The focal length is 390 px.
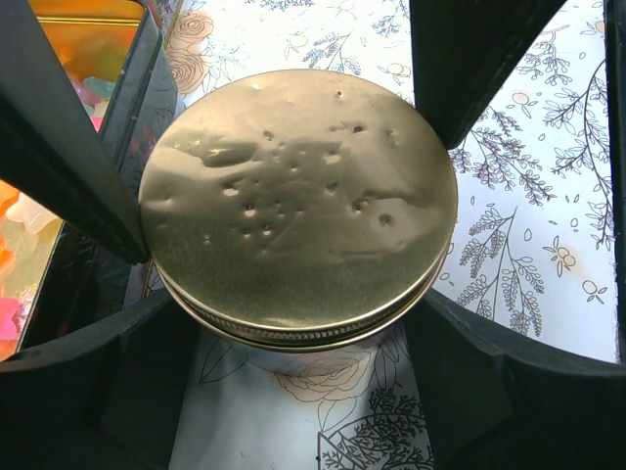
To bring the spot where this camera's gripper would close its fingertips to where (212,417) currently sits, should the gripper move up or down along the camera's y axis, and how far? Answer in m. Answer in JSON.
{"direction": "down", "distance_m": 0.044}

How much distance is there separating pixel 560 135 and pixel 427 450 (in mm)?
166

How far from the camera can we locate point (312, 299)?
0.272 feet

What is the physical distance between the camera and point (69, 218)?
70mm

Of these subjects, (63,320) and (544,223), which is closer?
(63,320)

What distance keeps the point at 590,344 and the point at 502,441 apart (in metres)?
0.098

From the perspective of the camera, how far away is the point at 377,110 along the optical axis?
0.106 m

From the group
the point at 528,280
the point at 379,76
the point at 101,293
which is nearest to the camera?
the point at 101,293

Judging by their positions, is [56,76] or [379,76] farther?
[379,76]

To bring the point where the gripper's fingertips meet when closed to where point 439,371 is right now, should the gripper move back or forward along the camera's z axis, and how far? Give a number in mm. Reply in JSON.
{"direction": "back", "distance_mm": 40}

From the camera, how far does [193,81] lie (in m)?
0.210

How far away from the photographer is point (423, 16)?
9.8cm

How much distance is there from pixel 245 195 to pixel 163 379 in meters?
0.060

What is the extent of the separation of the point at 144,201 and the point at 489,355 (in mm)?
87

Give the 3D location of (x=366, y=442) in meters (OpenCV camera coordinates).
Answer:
(0.021, 0.068, 0.128)

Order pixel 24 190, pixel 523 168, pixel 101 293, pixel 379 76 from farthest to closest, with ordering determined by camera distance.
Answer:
1. pixel 379 76
2. pixel 523 168
3. pixel 101 293
4. pixel 24 190

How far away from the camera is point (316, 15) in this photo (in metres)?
0.240

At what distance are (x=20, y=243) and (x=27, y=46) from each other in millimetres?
127

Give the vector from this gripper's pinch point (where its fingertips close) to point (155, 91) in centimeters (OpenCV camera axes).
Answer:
(-5.9, -7.7, 0.4)

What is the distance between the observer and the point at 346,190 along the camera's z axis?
0.309 feet

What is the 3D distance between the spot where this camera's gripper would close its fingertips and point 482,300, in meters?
0.072

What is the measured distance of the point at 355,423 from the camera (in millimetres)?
131

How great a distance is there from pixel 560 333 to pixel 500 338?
3.18 inches

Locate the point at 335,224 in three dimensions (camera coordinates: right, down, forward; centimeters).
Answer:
(0.7, -0.3, 9.0)

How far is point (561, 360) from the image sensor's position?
72 millimetres

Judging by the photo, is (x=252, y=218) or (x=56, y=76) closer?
(x=56, y=76)

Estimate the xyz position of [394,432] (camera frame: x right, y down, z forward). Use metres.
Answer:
(0.030, 0.066, 0.130)
